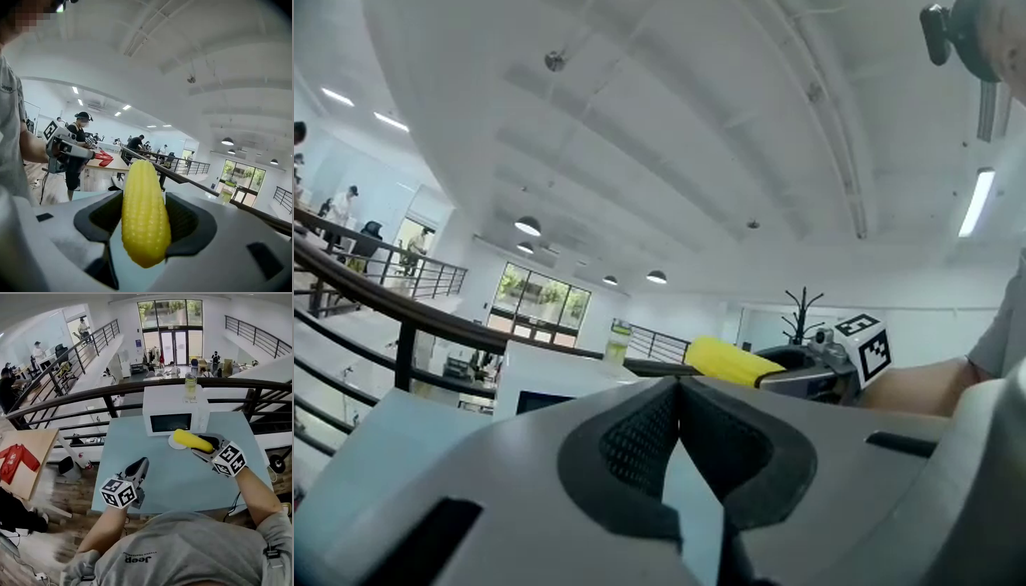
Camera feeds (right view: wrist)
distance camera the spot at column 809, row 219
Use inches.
About 122.3 in.

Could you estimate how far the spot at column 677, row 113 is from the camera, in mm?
1991 mm.

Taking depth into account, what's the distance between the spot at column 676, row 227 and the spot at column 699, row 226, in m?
About 0.607 m, straight-line.

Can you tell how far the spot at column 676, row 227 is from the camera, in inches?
188.5 in.

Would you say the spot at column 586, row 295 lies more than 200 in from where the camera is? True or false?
true

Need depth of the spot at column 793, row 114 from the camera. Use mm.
Depth: 1507 mm.

